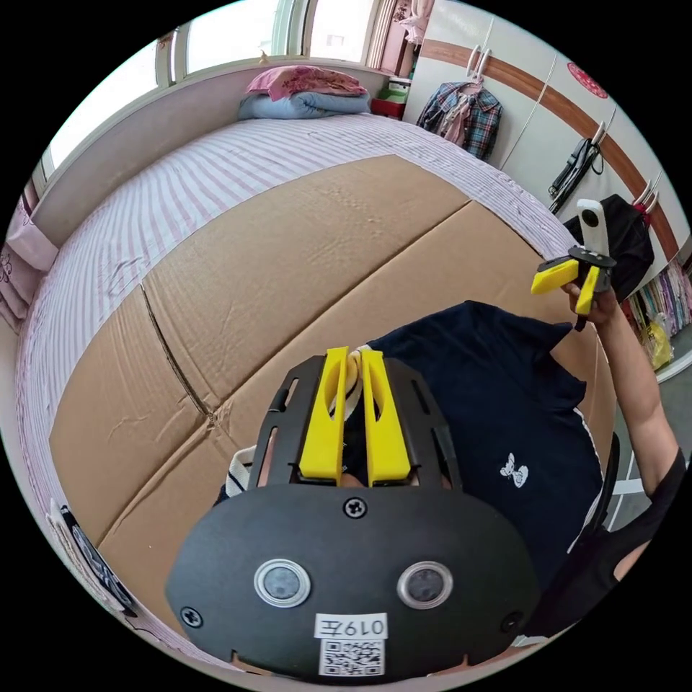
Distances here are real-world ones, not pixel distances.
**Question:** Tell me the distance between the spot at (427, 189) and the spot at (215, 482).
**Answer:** 679 millimetres

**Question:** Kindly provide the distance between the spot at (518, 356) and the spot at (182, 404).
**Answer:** 455 millimetres

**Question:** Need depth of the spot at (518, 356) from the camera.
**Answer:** 237 millimetres

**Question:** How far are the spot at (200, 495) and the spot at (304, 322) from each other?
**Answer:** 247 millimetres

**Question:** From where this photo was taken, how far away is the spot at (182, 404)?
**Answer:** 187 millimetres

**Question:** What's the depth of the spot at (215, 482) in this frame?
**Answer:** 167 millimetres

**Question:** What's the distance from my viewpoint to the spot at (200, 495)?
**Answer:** 158 millimetres

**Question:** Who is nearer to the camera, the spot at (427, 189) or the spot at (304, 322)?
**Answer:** the spot at (304, 322)

